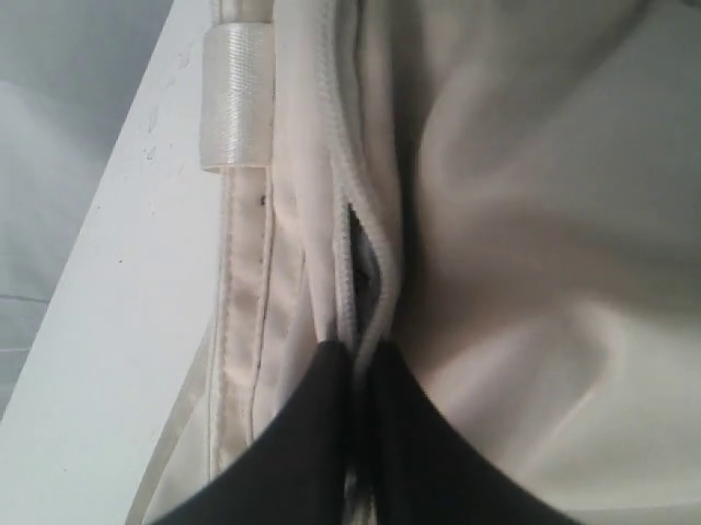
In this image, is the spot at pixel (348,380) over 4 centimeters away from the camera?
Yes

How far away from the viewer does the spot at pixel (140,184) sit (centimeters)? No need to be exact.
Approx. 39 centimeters

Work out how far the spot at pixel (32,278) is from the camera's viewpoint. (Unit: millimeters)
Approx. 479 millimeters

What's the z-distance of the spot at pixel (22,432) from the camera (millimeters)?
Approx. 404 millimeters

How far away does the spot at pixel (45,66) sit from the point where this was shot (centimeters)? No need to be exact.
Approx. 41 centimeters

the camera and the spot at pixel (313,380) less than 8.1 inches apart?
Yes

